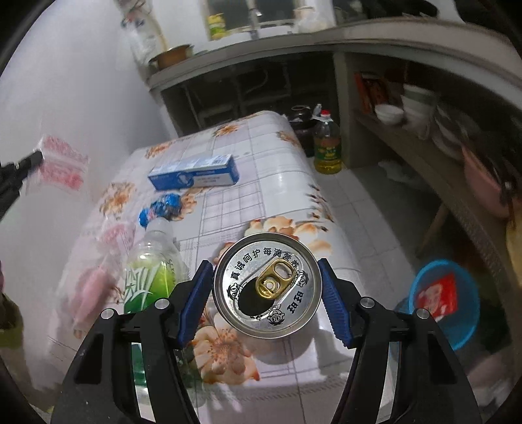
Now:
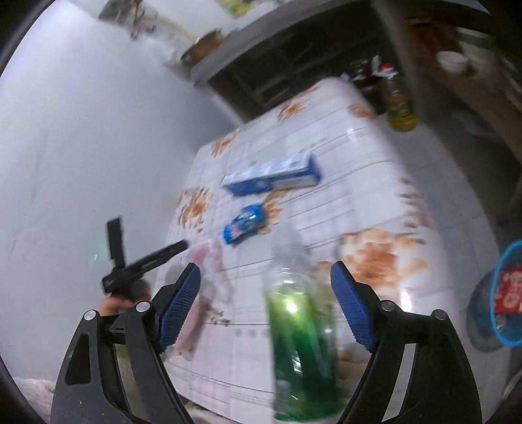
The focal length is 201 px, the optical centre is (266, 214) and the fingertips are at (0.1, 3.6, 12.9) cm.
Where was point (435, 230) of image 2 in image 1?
[338, 226]
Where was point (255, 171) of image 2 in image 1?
[181, 166]
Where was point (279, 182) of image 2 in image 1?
[200, 177]
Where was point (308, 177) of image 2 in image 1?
[226, 175]
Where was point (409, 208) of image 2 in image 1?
[315, 205]
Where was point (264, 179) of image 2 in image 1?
[187, 173]
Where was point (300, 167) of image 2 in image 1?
[221, 164]
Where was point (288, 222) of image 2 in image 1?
[201, 212]
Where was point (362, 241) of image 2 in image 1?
[266, 225]
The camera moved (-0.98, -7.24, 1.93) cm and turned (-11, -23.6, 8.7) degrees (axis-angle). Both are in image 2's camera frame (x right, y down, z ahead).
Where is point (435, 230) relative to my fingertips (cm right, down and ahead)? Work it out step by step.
In image 1: (338, 226)
Lens distortion: too large to triangulate
Depth ≈ 18.3 cm
Right of the camera ≈ 21.1 cm
Down from the camera ≈ 1.9 cm
Offset = (right, down, depth) - fingertips = (21.1, 1.9, 18.3) - (0.1, 3.6, 12.9) = (21.0, -1.7, 5.4) cm
Between the fingers? no
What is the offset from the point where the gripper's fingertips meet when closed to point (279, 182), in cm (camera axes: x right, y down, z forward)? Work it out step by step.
In image 1: (200, 177)
Lens distortion: small
Corrected for the turn = (200, 177) rotated by (11, 23.6, -8.7) degrees = (276, 142)
Shift in y = 142 - 182 = -40 px
Pixels from centre = 142 - 214 = -72 px
Depth = (focal length · move down - pixels from centre · move ahead) / shift = (201 · (-7.24) - (-72) · 1.93) / (-40) = (-1455.24 - (-138.96)) / (-40) = -1316.28 / (-40) = 32.9 cm
Right of the camera ≈ 2.3 cm
Down from the camera ≈ -5.4 cm
Offset = (right, down, depth) - fingertips = (2.3, -5.4, 32.9) - (0.1, 3.6, 12.9) = (2.2, -9.0, 20.0) cm
Between the fingers? no
